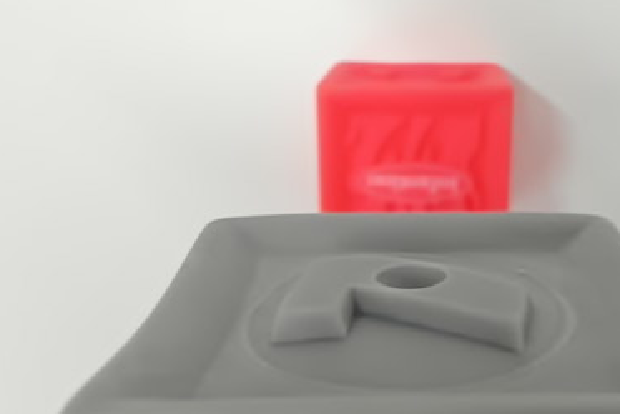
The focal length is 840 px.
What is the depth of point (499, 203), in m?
0.241
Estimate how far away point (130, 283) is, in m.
0.300
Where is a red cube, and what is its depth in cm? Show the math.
Position in the image: (414, 133)
Edge pixels: (319, 136), (511, 136)
Size in the image = 511 - 319 = 192 px
Actual size: about 5.3 cm
Depth = focal length * actual size / size in the image = 840 * 5.3 / 192 = 23.2 cm
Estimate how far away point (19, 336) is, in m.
0.306
